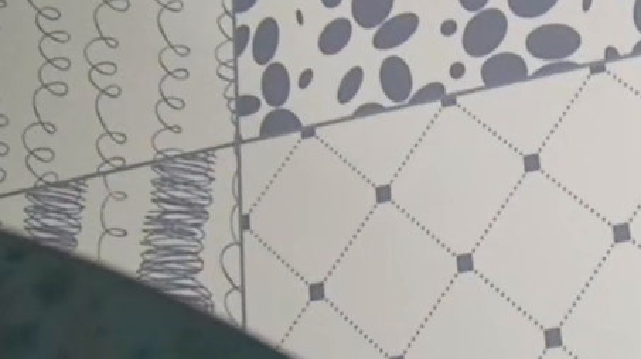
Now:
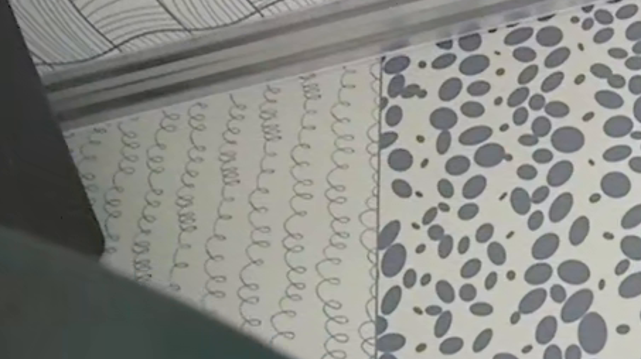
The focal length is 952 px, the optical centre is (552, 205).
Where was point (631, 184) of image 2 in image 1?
out of view
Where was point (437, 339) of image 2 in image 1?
out of view
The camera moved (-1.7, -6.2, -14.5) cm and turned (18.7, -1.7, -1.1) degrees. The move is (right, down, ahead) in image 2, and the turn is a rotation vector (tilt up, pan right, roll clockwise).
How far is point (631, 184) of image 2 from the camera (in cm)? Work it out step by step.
Same point in image 1: out of view, so can't triangulate
Depth by eye ≈ 58.1 cm
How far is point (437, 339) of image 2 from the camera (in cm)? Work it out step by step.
Same point in image 1: out of view, so can't triangulate
Depth by eye ≈ 55.6 cm
